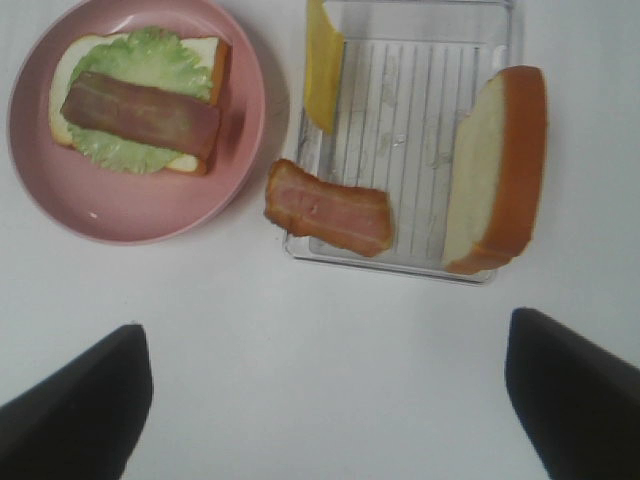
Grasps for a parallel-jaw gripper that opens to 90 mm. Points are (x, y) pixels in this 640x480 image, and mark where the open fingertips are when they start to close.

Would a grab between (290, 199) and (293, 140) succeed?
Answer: No

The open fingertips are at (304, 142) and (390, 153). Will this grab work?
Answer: No

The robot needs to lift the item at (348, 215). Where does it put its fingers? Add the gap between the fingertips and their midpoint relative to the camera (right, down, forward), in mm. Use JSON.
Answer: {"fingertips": [[283, 244], [292, 151]], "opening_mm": 61, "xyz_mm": [-21, -16, 321]}

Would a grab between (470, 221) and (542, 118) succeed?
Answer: No

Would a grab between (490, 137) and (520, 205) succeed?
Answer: No

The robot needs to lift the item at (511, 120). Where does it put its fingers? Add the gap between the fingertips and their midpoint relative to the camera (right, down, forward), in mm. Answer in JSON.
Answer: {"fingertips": [[458, 163], [555, 177]], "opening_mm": 45, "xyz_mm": [91, -26, 246]}

